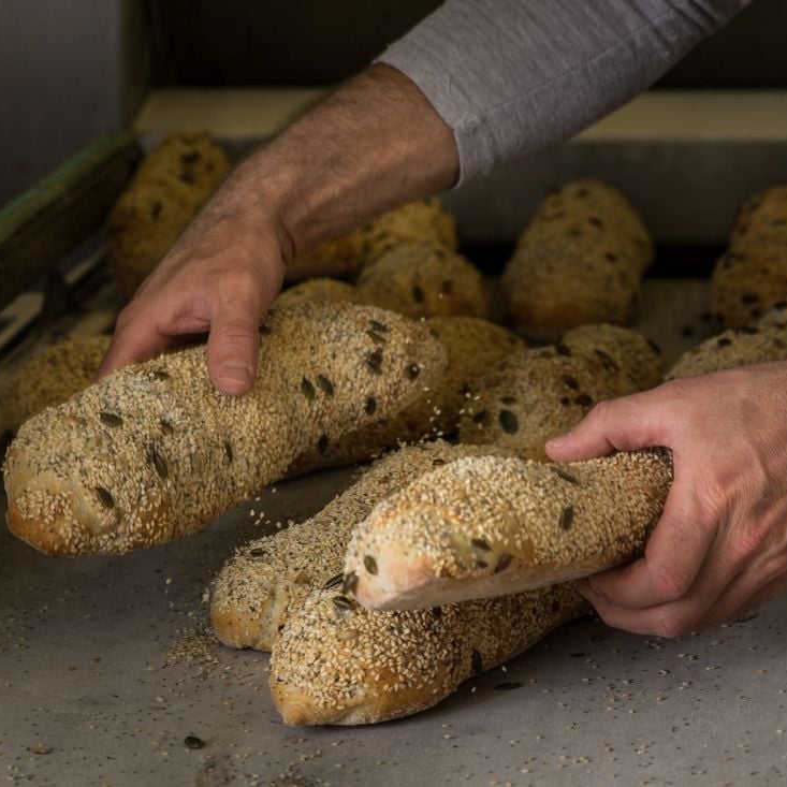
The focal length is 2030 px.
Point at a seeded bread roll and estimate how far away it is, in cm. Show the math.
Position in the image: (206, 435)
Edges: (8, 516), (430, 336)
Apparent size = √((430 − 8)² + (516 − 336)²) = 459 px
True size ≈ 24.0 cm
Depth = focal length × true size / apparent size = 2030 × 24.0 / 459 = 106.1 cm
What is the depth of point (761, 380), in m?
0.986
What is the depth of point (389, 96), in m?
1.246
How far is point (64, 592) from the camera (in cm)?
108.9
